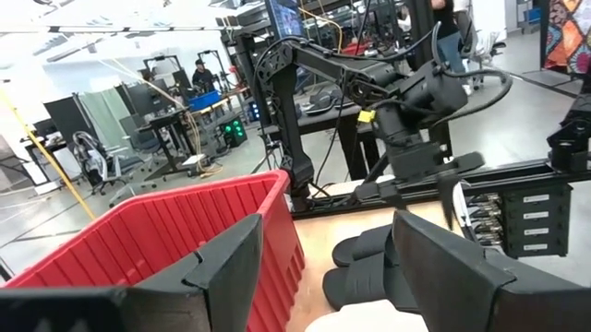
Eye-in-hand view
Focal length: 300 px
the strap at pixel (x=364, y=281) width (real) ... 0.060 metres
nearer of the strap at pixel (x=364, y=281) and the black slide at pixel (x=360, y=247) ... the strap
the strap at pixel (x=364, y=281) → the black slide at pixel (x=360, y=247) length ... 0.087 metres
